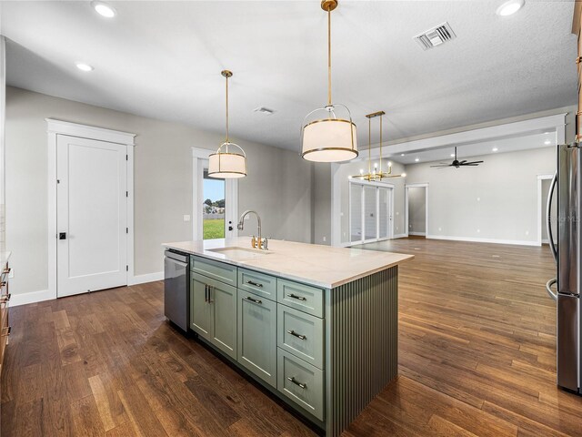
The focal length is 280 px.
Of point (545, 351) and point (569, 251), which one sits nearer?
point (569, 251)

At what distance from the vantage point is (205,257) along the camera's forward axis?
2.43 metres

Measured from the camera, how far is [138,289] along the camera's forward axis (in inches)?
175

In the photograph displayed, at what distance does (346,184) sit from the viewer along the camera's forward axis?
905 centimetres

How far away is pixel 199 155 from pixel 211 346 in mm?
4003

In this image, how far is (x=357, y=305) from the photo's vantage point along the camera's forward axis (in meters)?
1.70

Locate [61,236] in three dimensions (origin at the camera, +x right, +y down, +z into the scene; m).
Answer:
(-3.32, 0.26, 3.99)

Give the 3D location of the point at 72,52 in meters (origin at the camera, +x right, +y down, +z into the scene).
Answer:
(-2.24, -1.70, 2.82)

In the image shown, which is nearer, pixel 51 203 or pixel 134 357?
pixel 134 357

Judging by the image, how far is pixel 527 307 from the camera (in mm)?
3549

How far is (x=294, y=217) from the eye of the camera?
754 cm

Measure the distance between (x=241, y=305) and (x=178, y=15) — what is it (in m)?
2.43

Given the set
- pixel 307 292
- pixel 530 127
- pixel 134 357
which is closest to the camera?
pixel 307 292

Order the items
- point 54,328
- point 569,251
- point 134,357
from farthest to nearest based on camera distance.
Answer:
1. point 54,328
2. point 134,357
3. point 569,251

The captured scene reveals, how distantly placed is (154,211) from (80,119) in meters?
1.72

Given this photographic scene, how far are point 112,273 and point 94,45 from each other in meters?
3.28

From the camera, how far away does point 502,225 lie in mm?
9875

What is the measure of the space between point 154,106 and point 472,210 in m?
11.1

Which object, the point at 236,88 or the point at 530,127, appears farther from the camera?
the point at 530,127

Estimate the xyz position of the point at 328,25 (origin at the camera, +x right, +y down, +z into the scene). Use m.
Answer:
(0.31, -1.58, 2.27)

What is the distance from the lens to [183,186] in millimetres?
5273

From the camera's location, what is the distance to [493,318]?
3.21 meters

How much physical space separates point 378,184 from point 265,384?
31.6 feet
